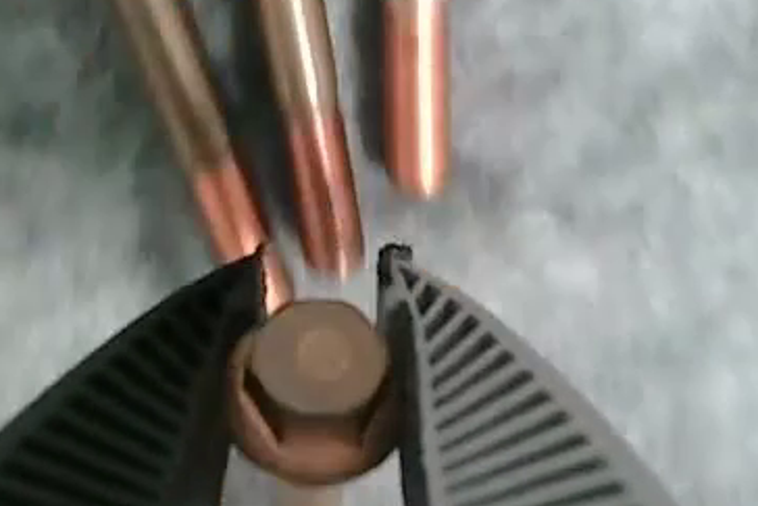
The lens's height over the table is 125 mm.
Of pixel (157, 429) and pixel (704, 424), pixel (704, 424) is lower.
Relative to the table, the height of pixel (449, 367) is 37 mm.
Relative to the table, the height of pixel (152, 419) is 46 mm.
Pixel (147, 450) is 50 mm above the table.
